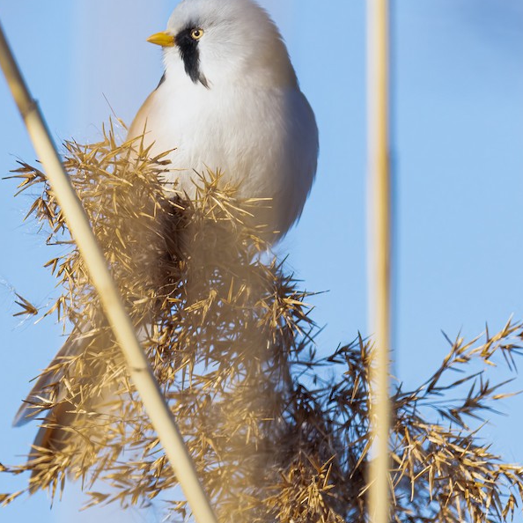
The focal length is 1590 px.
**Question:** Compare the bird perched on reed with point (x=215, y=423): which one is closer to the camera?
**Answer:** point (x=215, y=423)

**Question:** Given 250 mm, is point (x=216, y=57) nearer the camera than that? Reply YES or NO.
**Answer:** NO

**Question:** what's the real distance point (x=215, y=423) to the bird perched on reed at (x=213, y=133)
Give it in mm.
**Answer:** approximately 128 mm

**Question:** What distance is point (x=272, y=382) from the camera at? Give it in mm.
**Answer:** approximately 314 mm

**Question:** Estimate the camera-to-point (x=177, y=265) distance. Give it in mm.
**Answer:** approximately 329 mm

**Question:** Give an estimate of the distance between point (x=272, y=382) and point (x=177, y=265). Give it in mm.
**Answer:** approximately 33 mm

